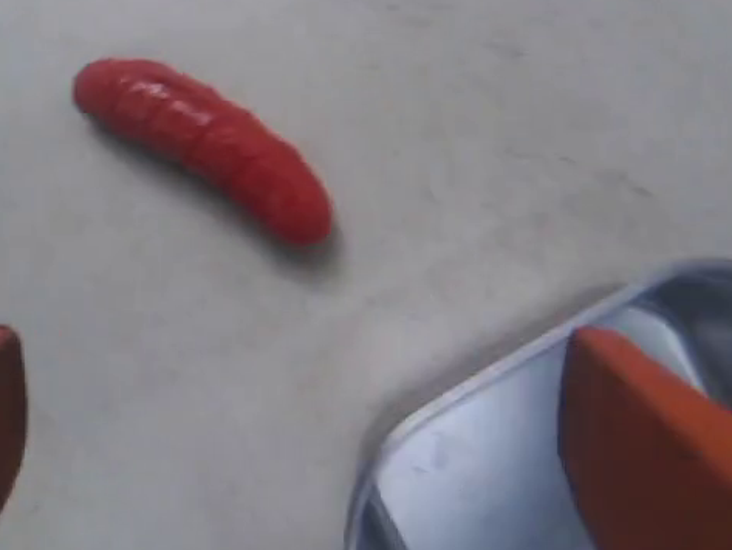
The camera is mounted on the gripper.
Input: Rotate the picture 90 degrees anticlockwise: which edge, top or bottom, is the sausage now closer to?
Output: bottom
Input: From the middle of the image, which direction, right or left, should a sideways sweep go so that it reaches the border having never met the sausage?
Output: right
